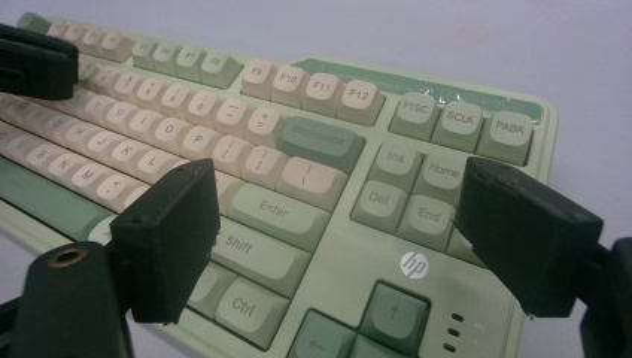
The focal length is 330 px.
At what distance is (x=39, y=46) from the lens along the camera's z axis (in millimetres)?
171

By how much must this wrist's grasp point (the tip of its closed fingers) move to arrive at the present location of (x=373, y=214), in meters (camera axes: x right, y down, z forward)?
(0.013, 0.007, 0.012)

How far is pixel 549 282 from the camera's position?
0.07 metres

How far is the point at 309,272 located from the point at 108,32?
0.21 meters

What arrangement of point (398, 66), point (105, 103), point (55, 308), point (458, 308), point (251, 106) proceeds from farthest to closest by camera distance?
point (398, 66)
point (105, 103)
point (251, 106)
point (458, 308)
point (55, 308)

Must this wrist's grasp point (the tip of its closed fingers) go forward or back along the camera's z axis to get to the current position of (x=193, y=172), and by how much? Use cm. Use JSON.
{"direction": "back", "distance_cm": 2.7}

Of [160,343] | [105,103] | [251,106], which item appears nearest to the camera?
[160,343]

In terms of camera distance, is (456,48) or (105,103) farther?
(456,48)

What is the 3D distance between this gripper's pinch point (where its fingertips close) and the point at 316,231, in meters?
0.02

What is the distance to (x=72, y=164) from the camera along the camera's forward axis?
163 mm

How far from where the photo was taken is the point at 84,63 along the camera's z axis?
203 millimetres

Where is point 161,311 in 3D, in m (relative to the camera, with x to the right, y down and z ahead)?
(-0.033, 0.028, 0.069)

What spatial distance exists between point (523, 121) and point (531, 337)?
8.4 cm

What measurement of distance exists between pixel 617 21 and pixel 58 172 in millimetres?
340

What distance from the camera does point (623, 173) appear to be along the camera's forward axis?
0.15 m

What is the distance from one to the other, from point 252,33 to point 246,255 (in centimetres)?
20.1

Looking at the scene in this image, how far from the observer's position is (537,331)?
0.12m

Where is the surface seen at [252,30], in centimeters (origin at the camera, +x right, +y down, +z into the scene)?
(-5.1, -12.0, 26.2)

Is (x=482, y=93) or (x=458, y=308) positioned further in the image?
(x=482, y=93)

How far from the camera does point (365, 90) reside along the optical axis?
0.15m

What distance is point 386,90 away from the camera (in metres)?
0.16

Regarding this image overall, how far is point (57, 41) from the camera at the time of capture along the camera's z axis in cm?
17.6

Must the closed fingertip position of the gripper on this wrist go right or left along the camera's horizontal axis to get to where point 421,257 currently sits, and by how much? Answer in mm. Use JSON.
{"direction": "right", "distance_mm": 30}

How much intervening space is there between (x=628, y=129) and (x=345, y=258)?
165 millimetres

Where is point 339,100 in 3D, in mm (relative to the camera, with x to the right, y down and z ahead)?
(11, -37, 154)

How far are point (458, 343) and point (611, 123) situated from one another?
0.15 metres

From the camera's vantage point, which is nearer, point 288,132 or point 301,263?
point 301,263
